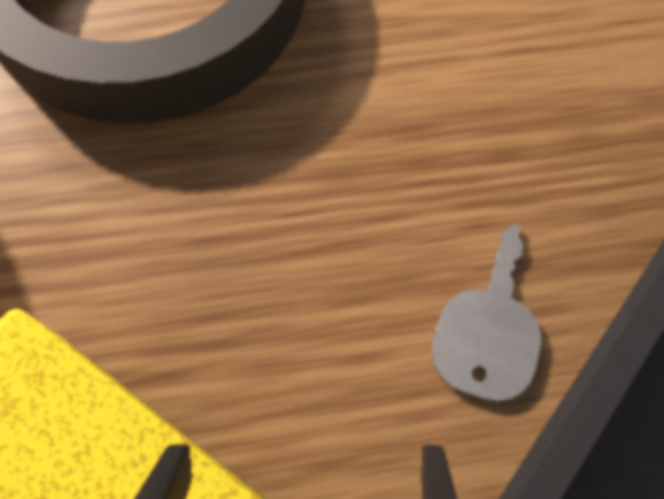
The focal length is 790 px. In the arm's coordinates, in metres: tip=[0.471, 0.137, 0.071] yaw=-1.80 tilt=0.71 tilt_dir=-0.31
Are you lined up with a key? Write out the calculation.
Key: at (489, 334)
Going straight down, the gripper lands at: (316, 480)
Error right in the picture ≈ 0.044 m
Error up in the picture ≈ 0.036 m
Picture right, in the arm's axes = (cos(yaw), sin(yaw)) = (cos(-1.80), sin(-1.80)) = (-0.227, -0.974)
Picture up, in the arm's axes = (-sin(yaw), cos(yaw)) = (0.974, -0.227)
Move = error right × picture right + error up × picture up = 0.044 × (-0.227, -0.974) + 0.036 × (0.974, -0.227) = (0.025, -0.051) m
Target = tip + move = (0.471, 0.137) + (0.025, -0.051) = (0.496, 0.086) m
Length of the move = √(0.025² + (-0.051)²) = 0.057 m
Lined up (within 0.02 m)? 0.057 ≥ 0.02, so no
